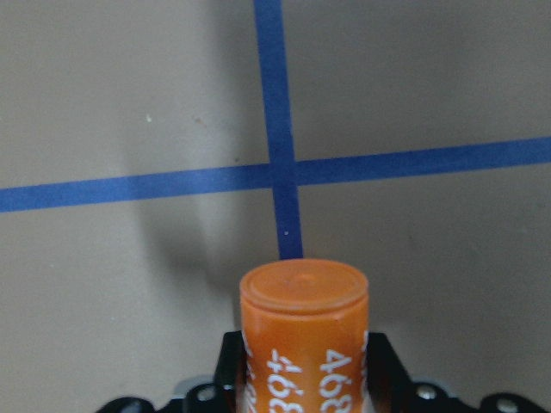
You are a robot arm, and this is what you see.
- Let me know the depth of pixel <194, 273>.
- Estimated at 17.0 cm.
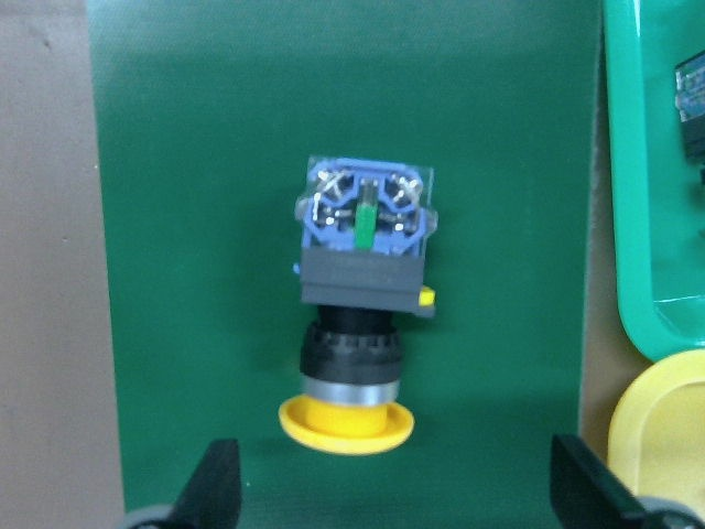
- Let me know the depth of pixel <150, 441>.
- Estimated at 15.9 cm.
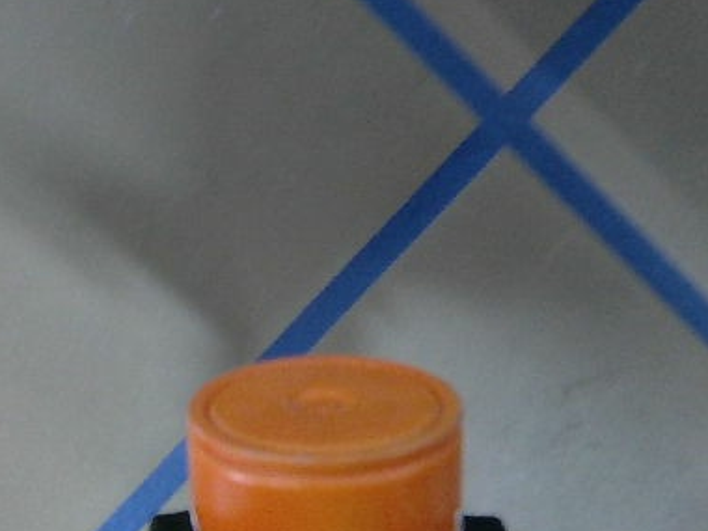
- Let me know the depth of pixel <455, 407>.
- Estimated at 15.4 cm.
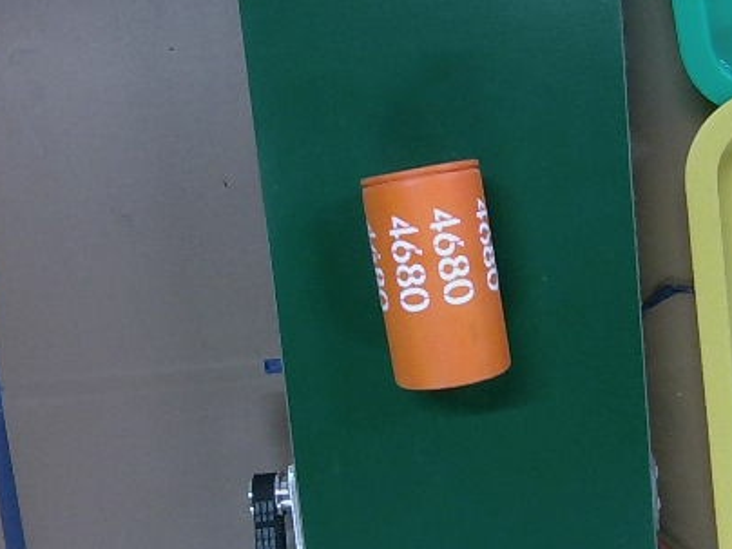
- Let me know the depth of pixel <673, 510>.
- Estimated at 41.7 cm.
